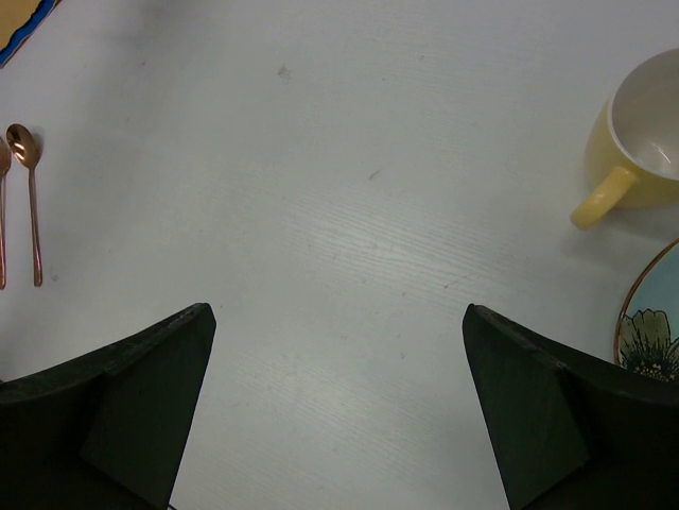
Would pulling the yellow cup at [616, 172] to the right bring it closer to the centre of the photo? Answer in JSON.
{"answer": "no"}
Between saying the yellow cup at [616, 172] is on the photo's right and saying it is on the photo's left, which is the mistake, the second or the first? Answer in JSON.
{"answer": "the second"}
